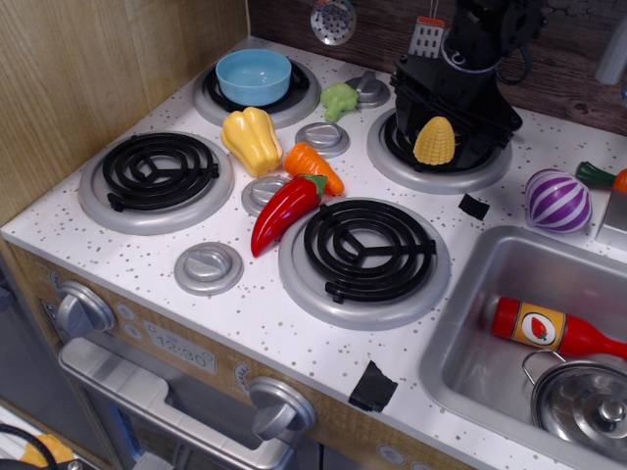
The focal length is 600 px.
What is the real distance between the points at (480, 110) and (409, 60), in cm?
6.4
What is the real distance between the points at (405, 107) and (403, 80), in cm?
2.1
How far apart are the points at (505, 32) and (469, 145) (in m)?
0.118
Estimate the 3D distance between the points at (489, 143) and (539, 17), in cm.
10.1
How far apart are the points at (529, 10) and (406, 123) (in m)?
0.159
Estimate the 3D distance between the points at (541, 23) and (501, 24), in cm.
3.2
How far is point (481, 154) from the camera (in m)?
0.445
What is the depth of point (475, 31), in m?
0.355
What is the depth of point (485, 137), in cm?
42.8
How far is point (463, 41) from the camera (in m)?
0.370
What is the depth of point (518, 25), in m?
0.357
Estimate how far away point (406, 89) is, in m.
0.442
